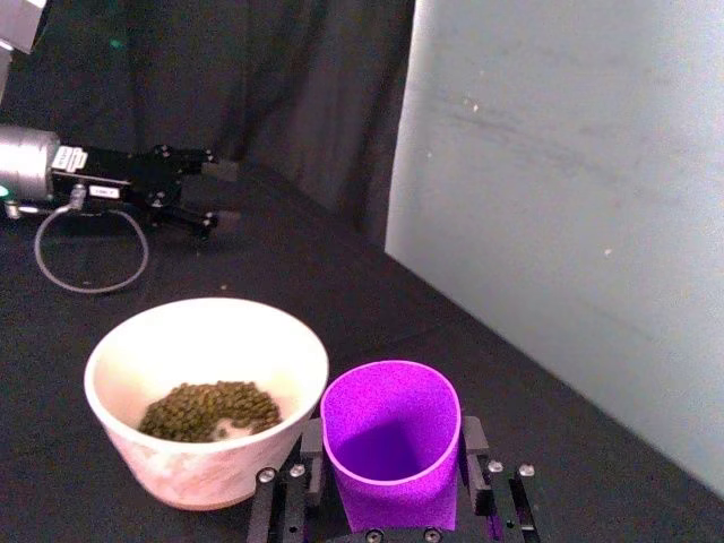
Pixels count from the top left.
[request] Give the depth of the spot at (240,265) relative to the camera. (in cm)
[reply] 52.8 cm.
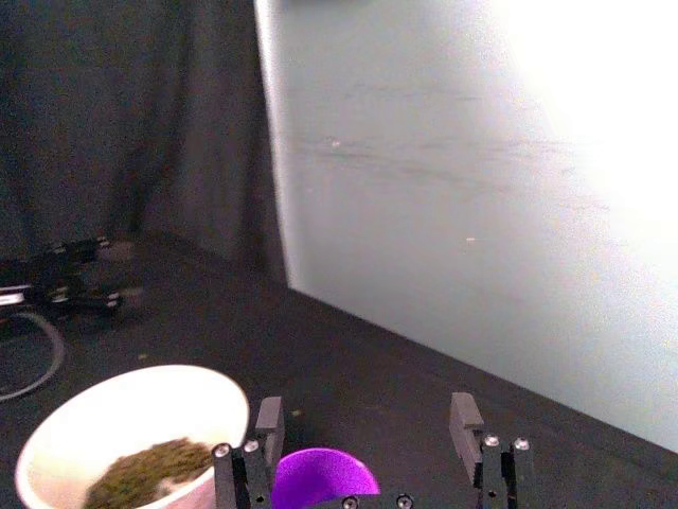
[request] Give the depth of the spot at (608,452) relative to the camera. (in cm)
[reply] 35.2 cm.
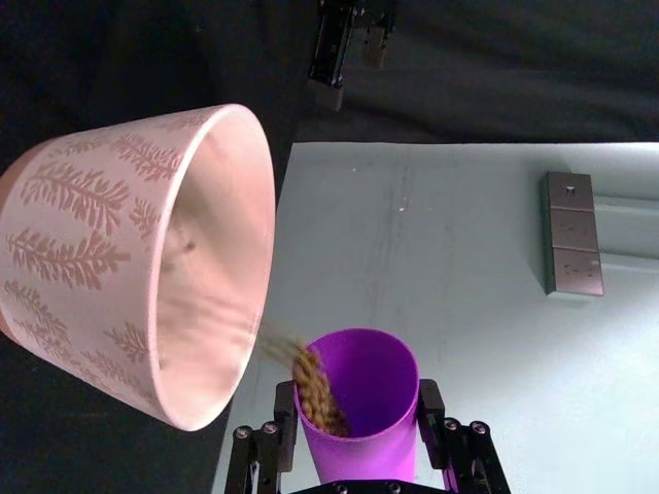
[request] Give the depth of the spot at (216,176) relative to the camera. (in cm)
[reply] 21.4 cm.
